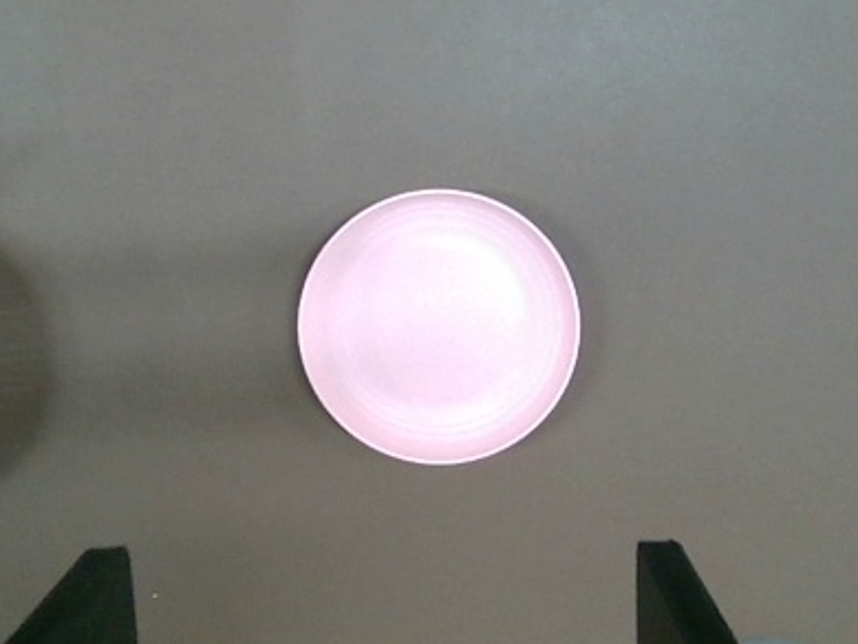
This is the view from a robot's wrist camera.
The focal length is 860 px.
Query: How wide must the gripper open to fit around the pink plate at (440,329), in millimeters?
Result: ~198 millimeters
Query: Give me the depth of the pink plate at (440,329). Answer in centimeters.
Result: ~60.8 centimeters
